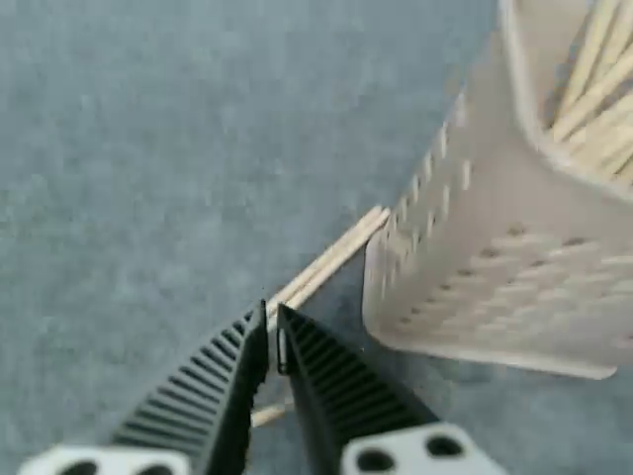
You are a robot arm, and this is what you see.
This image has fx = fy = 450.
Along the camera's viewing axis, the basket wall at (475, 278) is 5.8 in out.
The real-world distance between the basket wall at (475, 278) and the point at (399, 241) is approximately 2.1 in.
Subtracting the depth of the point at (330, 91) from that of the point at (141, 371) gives -4.0 in.
